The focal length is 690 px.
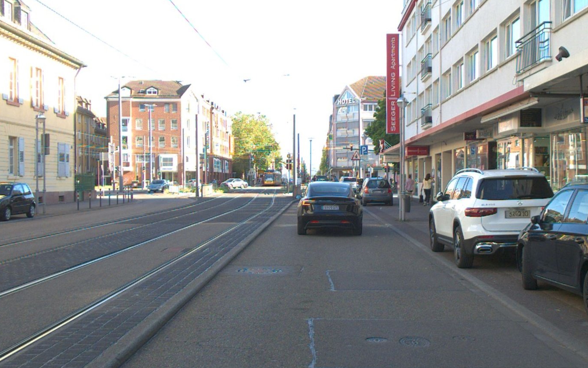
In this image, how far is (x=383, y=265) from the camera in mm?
12461

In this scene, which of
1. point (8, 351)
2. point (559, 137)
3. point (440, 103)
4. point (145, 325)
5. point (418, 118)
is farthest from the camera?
point (418, 118)

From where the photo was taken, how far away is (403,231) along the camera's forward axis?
19950 millimetres

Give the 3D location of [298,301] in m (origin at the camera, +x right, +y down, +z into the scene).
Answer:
(0.06, 1.40, 8.64)

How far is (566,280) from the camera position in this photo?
8233 mm

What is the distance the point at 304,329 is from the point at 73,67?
4338 cm

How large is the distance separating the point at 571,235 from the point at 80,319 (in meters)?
5.06

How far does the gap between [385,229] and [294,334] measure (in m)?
14.9

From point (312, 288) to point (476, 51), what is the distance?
23139 mm

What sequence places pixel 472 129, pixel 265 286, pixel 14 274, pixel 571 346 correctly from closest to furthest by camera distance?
pixel 571 346 < pixel 265 286 < pixel 14 274 < pixel 472 129

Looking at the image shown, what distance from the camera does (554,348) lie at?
20.7 feet

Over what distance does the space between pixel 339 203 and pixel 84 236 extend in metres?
6.64

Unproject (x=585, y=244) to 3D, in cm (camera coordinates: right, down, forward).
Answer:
(300, 59, 700)

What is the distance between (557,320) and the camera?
24.1 feet

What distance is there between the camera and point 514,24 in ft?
79.9

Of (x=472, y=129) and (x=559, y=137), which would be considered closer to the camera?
(x=559, y=137)

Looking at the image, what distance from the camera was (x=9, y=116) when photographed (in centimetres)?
3759

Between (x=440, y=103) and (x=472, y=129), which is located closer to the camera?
(x=472, y=129)

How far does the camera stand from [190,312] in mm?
8021

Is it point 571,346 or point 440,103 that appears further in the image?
point 440,103

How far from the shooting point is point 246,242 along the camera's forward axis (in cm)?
1583

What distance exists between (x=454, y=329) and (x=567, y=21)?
44.1 ft

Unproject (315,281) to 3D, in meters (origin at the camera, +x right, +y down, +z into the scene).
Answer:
(0.33, 1.42, 10.55)
